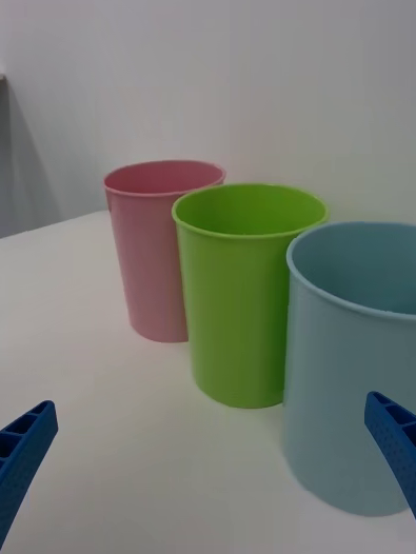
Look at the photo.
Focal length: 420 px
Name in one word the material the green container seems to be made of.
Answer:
Plastic
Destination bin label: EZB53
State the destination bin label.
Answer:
EZB53
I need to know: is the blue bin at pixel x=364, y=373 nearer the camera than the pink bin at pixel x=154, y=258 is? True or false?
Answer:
true
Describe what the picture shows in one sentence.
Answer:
Three open bins, one pink, one green and one grayish blue, stand in a row on a white surface beside a pale wall, with blue gripper fingers at the lower edges.
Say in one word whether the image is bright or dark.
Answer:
Bright
